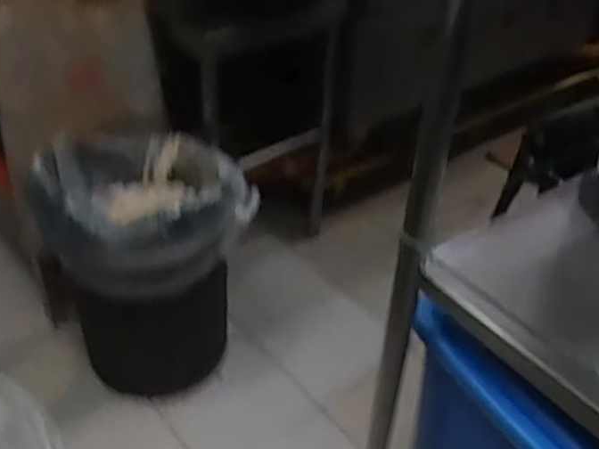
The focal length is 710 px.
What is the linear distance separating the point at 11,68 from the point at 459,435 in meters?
1.06

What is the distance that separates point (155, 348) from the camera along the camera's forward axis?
1612 millimetres

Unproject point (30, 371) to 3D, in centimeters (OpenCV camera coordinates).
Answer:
(-64.5, 35.2, 172.8)

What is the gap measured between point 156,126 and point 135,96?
0.288ft

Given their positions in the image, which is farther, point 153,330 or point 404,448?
point 153,330

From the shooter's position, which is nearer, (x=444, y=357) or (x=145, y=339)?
(x=444, y=357)

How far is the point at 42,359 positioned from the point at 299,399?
2.118 ft

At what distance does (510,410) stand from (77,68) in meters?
1.18

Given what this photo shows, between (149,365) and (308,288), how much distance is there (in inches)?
16.73

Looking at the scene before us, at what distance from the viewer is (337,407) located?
5.111 ft

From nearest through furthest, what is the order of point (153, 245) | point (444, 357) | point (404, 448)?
point (444, 357) < point (404, 448) < point (153, 245)

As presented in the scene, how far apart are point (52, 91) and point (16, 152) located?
0.17 metres

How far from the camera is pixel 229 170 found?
1434 millimetres

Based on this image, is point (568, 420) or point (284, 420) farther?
point (284, 420)

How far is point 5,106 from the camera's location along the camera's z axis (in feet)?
4.76

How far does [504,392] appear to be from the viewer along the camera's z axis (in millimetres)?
865

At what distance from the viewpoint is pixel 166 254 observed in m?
1.40

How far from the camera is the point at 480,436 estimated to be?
3.131 ft

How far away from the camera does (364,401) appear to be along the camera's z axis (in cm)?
156.7

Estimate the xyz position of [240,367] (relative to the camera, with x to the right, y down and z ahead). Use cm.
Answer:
(-13.1, 31.6, 156.8)

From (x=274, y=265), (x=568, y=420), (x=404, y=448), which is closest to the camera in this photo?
(x=568, y=420)

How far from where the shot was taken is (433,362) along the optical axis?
1012mm

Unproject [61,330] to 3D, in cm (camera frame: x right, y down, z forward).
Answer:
(-58.7, 26.2, 176.9)
